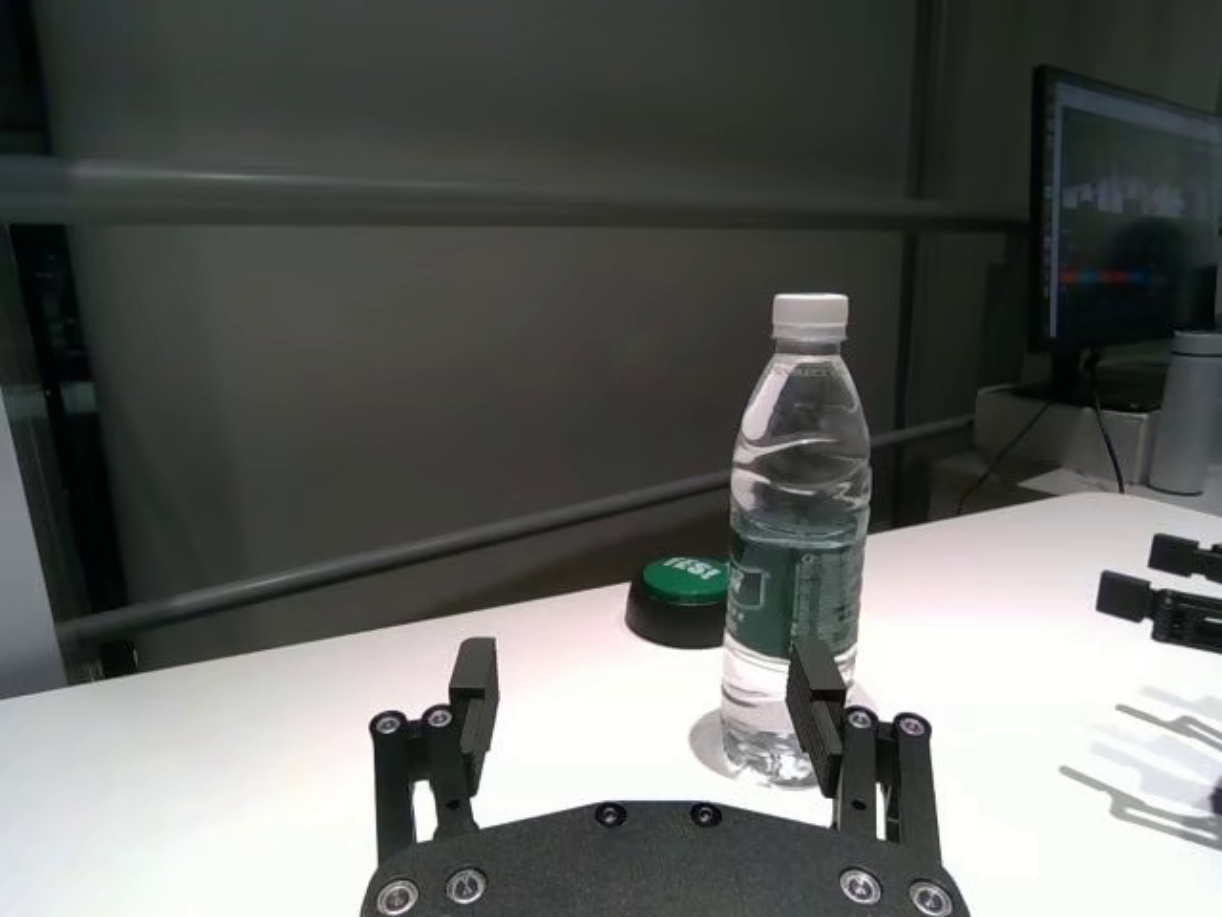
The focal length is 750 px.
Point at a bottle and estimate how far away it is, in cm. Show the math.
Location: (799, 478)
Opposite edges: (786, 783), (809, 295)
Apparent size = sqrt((809 - 786)^2 + (783 - 295)^2) = 489 px
True size: about 21.9 cm
Depth = focal length * true size / apparent size = 750 * 21.9 / 489 = 33.6 cm
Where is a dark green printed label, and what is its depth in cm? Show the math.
Location: (791, 593)
Opposite edges: (729, 593), (858, 603)
Apparent size = sqrt((858 - 729)^2 + (603 - 593)^2) = 129 px
True size: about 5.7 cm
Depth = focal length * true size / apparent size = 750 * 5.7 / 129 = 33.1 cm
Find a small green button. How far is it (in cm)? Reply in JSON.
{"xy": [680, 581], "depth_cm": 48.5}
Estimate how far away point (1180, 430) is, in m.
1.031
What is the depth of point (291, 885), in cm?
28.7
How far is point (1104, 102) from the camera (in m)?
1.123
